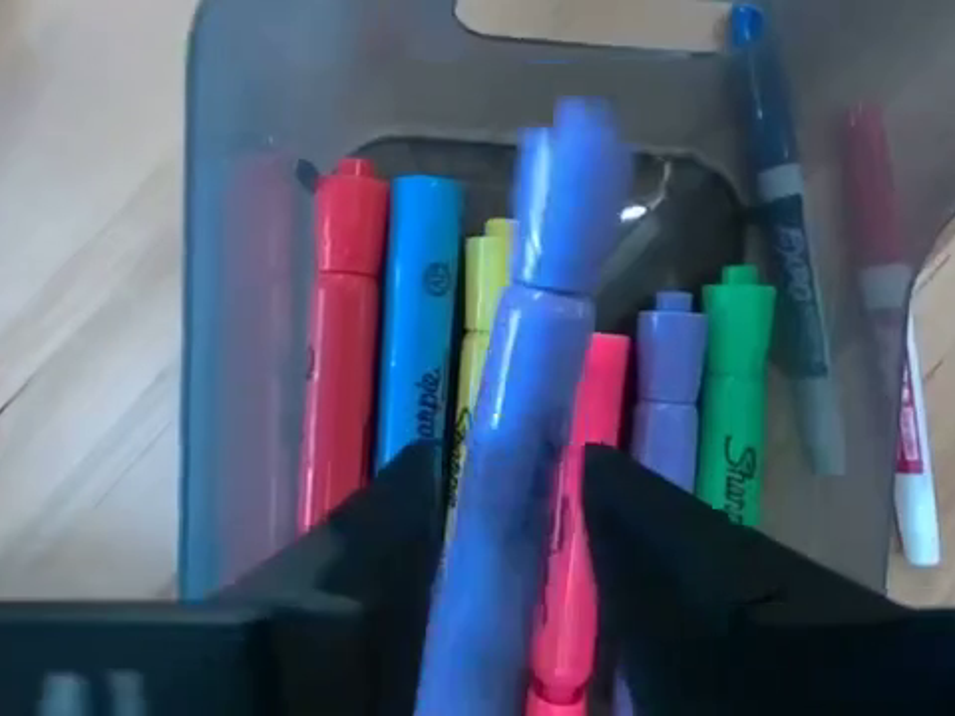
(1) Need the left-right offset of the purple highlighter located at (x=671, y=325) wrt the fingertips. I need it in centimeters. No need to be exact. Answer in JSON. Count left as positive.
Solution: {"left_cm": -4}
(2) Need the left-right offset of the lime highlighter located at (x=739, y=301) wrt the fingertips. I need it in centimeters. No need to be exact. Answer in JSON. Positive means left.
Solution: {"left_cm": -6}
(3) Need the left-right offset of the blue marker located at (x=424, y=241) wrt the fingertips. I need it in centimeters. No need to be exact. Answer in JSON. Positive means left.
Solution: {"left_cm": 2}
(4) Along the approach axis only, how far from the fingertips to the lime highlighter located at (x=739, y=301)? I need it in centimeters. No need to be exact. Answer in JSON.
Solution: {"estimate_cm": 6}
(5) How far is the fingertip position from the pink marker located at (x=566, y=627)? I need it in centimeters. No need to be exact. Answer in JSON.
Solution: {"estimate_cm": 6}
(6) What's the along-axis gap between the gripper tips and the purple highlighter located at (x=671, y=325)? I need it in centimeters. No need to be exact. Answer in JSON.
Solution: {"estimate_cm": 5}
